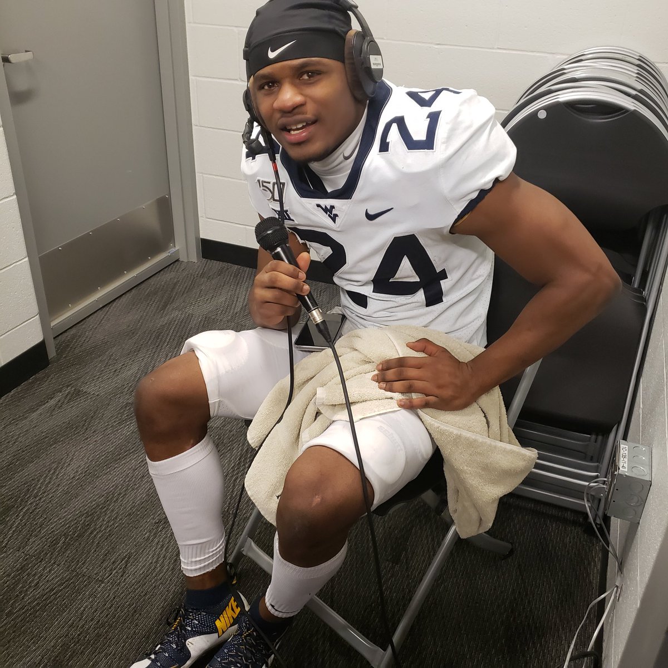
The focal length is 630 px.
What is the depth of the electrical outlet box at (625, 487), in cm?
119.1
